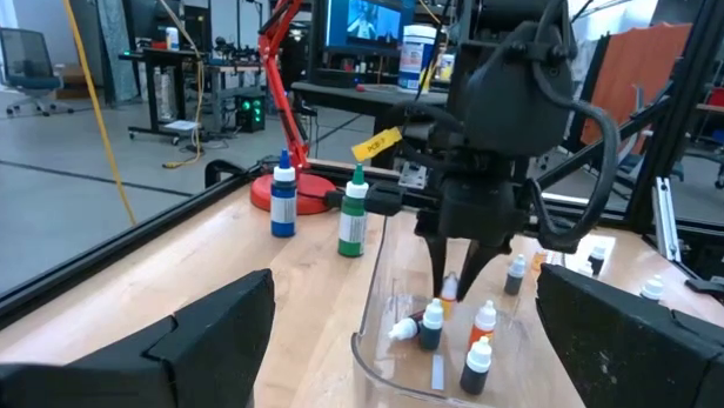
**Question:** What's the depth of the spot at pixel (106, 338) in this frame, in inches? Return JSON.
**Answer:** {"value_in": 12.5}

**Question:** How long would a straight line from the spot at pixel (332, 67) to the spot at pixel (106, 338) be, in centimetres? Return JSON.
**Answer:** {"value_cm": 108.6}

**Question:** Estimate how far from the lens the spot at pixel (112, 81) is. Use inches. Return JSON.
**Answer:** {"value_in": 153.4}

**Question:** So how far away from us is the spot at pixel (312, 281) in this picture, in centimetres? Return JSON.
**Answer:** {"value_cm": 42.3}

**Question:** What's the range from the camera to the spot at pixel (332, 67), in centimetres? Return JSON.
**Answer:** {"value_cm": 124.4}

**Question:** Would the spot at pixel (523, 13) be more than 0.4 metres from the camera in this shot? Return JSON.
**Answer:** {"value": false}

